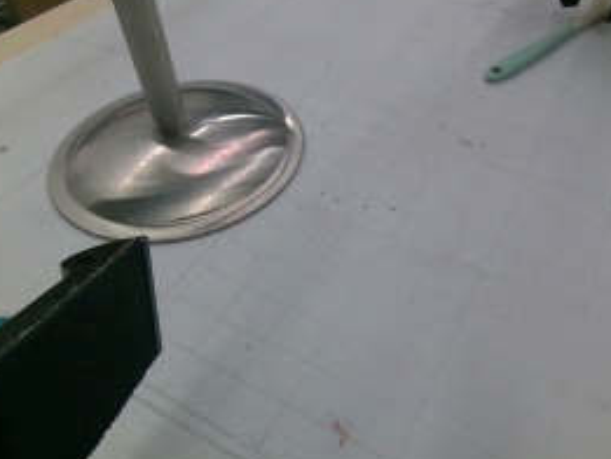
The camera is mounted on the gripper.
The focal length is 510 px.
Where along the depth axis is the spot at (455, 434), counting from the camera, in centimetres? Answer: 18.7
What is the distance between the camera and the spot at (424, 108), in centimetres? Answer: 32.7
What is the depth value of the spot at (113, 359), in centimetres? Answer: 8.2
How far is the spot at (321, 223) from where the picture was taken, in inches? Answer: 10.4
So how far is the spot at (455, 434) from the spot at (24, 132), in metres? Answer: 0.310
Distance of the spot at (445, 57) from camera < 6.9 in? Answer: No.
